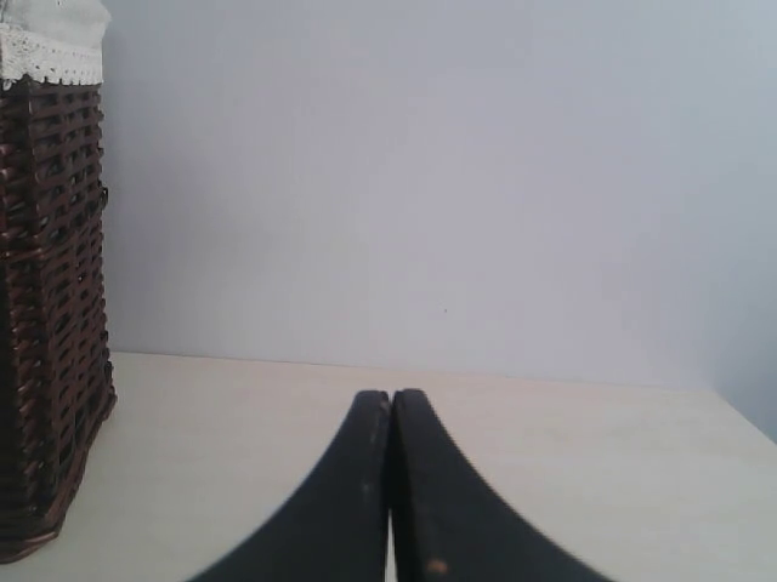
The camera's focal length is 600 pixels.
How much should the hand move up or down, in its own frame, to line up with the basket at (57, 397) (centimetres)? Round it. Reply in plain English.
The up/down offset of the basket at (57, 397) from the tool axis, in the gripper's frame, is 16 centimeters down.
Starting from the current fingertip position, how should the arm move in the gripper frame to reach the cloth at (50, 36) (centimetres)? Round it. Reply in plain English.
Expressed in the hand's own frame, the displacement to the cloth is 20 centimeters to the left, 8 centimeters up and 29 centimeters forward.
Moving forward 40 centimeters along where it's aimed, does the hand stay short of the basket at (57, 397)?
Nope
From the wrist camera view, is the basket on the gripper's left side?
Yep
